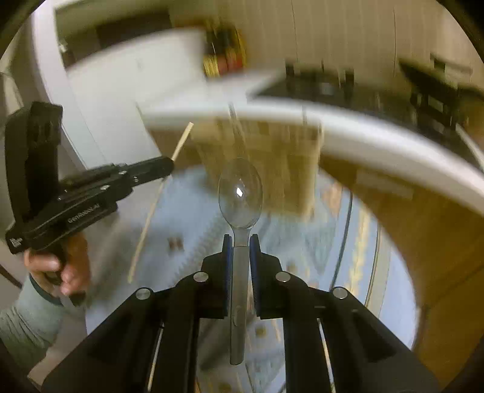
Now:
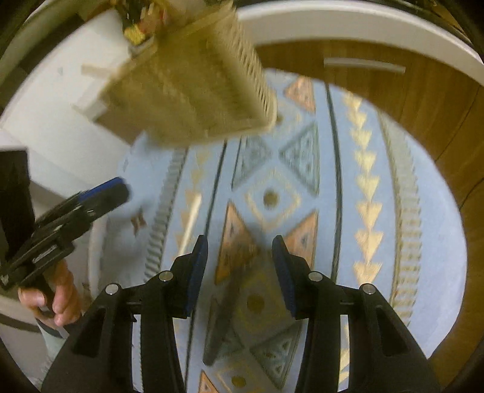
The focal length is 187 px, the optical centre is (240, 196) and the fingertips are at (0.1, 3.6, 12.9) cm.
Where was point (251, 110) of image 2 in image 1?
[299, 203]
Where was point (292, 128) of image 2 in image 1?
[318, 222]
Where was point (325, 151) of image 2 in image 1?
[335, 246]
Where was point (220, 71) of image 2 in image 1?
[296, 177]
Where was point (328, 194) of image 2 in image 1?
[328, 273]
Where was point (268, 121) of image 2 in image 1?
[305, 212]
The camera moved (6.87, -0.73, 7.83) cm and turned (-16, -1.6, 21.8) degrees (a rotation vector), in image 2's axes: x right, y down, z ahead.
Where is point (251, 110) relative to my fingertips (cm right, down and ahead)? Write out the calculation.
In image 1: (299, 203)
Lens distortion: small
With the camera's turn undone = (299, 203) rotated by (16, 1.6, -21.8) degrees = (296, 126)
Parallax in x = 296 - 251 = 45 px
Pixels from centre = 296 - 240 = 56 px
Depth = (focal length * move right - pixels from centre * move ahead) / parallax = (187 * 6.87 - 56 * 7.83) / 45 = (1284.69 - 438.48) / 45 = 846.21 / 45 = 18.8 cm
Right of the camera ~ 1.1 cm
Down from the camera ~ -9.5 cm
Offset = (right, down, depth) - fingertips = (1.1, -9.5, 18.8) - (0.1, 3.6, 12.9) = (1.0, -13.1, 5.9) cm
Between the fingers? no
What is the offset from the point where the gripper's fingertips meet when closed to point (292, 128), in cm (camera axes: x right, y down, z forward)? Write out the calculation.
In image 1: (318, 222)
Lens distortion: too large to triangulate
Depth ~ 19.7 cm
Right of the camera ~ 5.9 cm
Down from the camera ~ -7.8 cm
Offset = (right, down, depth) - fingertips = (5.9, -7.8, 19.7) - (0.1, 3.6, 12.9) = (5.8, -11.4, 6.8) cm
Between the fingers? no
